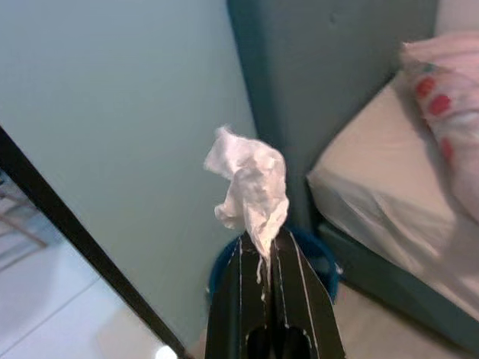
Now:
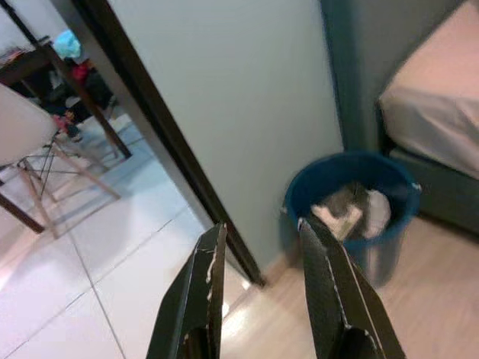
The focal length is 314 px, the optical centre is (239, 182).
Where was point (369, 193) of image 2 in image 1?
hidden
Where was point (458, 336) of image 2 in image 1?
out of view
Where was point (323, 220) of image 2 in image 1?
hidden
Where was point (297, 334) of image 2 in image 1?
out of view
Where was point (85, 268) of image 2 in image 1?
out of view
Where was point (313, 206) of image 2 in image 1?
hidden
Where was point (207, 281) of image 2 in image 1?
on the gripper
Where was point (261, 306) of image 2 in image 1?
out of view
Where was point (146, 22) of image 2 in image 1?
out of view
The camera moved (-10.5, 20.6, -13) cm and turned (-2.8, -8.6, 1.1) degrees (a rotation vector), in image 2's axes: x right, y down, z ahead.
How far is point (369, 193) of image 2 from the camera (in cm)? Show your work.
In image 1: hidden, so can't triangulate
Depth ≈ 90.1 cm
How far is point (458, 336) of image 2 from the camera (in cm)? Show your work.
In image 1: out of view, so can't triangulate
Depth ≈ 75.2 cm
